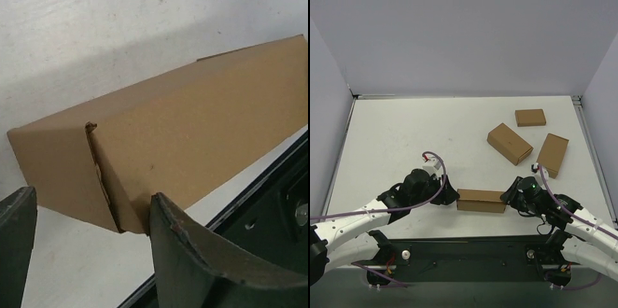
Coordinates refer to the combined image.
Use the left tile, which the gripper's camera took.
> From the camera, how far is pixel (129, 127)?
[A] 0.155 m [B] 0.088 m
[A]
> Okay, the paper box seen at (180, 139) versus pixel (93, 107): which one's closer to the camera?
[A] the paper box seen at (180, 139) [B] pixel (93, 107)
[A]
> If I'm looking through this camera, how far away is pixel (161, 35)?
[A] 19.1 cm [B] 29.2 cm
[B]
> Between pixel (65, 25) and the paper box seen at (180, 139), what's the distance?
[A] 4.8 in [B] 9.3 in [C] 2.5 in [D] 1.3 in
[A]
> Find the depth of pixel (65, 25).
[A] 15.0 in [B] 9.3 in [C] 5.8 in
[B]
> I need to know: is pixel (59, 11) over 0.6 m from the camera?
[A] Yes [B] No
[B]
